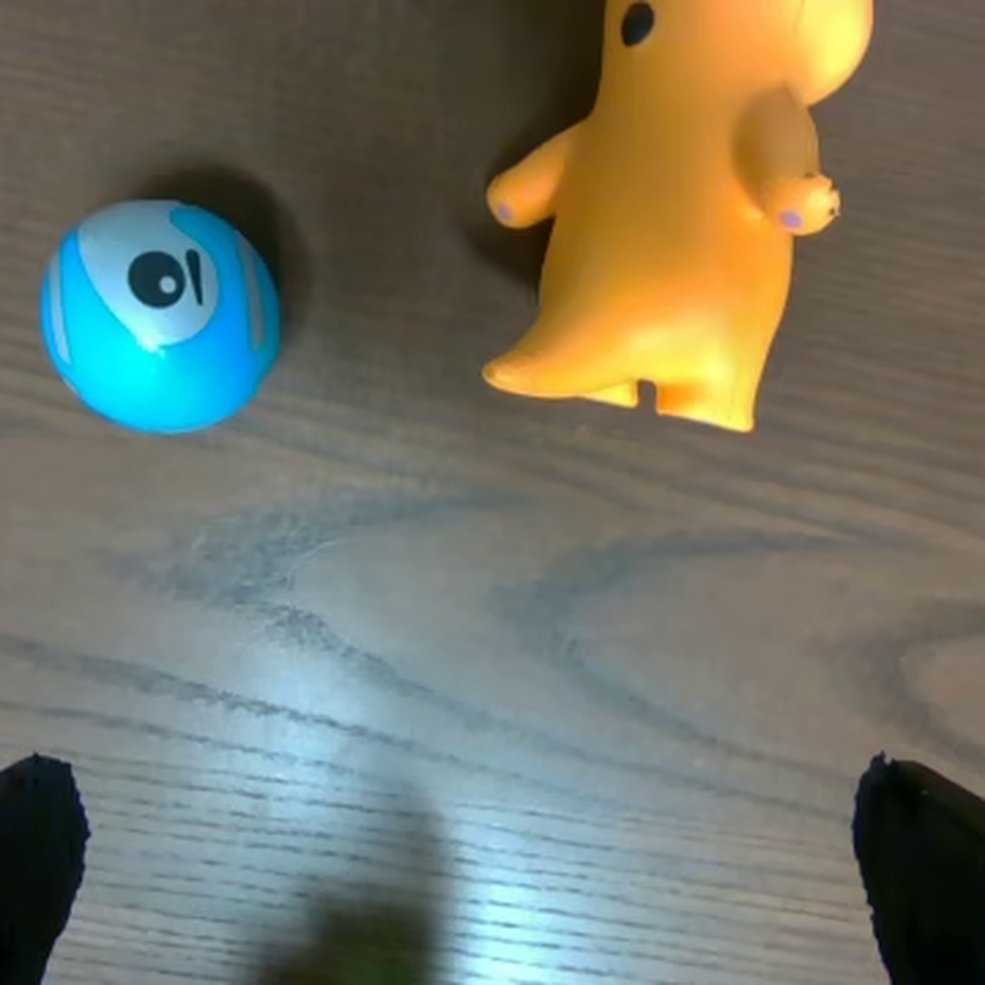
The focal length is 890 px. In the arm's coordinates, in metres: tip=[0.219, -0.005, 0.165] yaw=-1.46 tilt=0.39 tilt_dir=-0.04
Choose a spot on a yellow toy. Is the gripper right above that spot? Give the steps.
Yellow toy: pixel (682, 187)
Going straight down, the gripper lands at: (420, 561)
Offset right in the image: about 0.058 m
Offset up in the image: about 0.097 m
Image right, in the arm's axes = (cos(yaw), sin(yaw)) = (cos(-1.46), sin(-1.46)) = (0.111, -0.994)
Image up, in the arm's axes = (-sin(yaw), cos(yaw)) = (0.994, 0.111)
Move = offset right * image right + offset up * image up = 0.058 * (0.111, -0.994) + 0.097 * (0.994, 0.111) = (0.103, -0.047) m
Target = tip + move = (0.219, -0.005) + (0.103, -0.047) = (0.322, -0.052) m
Length of the move = sqrt(0.103^2 + (-0.047)^2) = 0.113 m
Lined up (within 0.02 m)? 0.113 >= 0.02, so no
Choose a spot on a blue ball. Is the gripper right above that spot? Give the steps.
Blue ball: pixel (160, 296)
Going straight down, the gripper lands at: (420, 561)
Offset right in the image: about -0.063 m
Offset up in the image: about 0.070 m
Image right, in the arm's axes = (cos(yaw), sin(yaw)) = (cos(-1.46), sin(-1.46)) = (0.111, -0.994)
Image up, in the arm's axes = (-sin(yaw), cos(yaw)) = (0.994, 0.111)
Move = offset right * image right + offset up * image up = -0.063 * (0.111, -0.994) + 0.070 * (0.994, 0.111) = (0.063, 0.070) m
Target = tip + move = (0.219, -0.005) + (0.063, 0.070) = (0.282, 0.065) m
Length of the move = sqrt(0.063^2 + 0.070^2) = 0.094 m
Lined up (within 0.02 m)? 0.094 >= 0.02, so no
